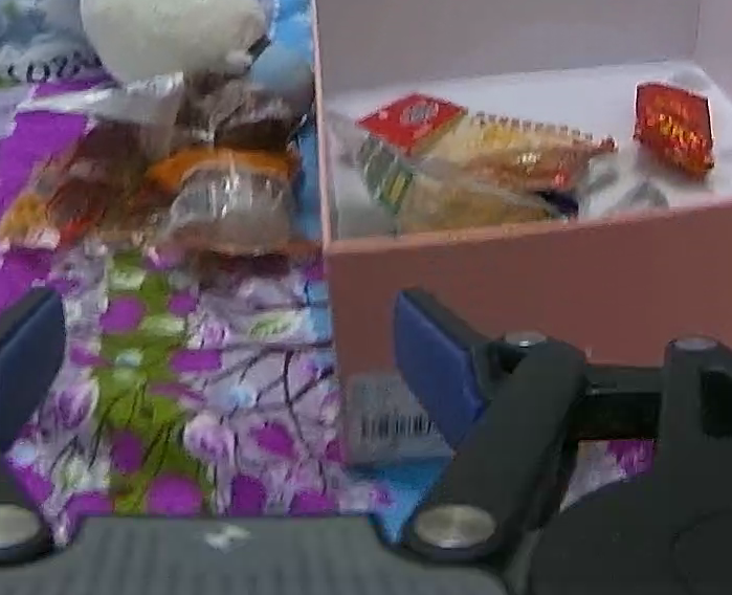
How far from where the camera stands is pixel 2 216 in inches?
17.49

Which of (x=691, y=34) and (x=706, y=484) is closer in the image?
(x=706, y=484)

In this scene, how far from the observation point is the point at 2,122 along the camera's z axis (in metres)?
0.530

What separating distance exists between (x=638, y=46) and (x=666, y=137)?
144mm

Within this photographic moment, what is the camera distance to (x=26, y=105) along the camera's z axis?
547 mm

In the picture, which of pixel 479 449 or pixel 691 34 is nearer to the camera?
pixel 479 449

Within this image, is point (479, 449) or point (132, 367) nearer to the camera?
point (479, 449)

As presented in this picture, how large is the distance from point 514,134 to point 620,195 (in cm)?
9.0

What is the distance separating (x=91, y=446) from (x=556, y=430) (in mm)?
274

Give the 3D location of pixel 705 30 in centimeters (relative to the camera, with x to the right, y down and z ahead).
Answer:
(26.9, -18.7, 53.5)

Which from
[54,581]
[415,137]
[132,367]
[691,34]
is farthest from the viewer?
[691,34]

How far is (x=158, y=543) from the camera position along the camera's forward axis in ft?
0.192

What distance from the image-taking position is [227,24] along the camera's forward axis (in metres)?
0.462

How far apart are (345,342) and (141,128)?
235 millimetres

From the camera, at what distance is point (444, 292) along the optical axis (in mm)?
254

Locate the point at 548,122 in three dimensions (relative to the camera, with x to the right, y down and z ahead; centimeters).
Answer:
(12.7, -11.5, 51.5)

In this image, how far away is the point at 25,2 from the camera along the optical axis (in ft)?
1.939

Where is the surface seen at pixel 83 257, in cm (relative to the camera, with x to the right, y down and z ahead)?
(-15.8, -2.0, 41.8)

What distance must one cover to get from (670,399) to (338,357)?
192mm

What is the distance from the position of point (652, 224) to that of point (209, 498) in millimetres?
191

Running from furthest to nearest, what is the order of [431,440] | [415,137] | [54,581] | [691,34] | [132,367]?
[691,34] → [415,137] → [132,367] → [431,440] → [54,581]

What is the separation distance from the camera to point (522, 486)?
2.78 inches

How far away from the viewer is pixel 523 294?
0.258m
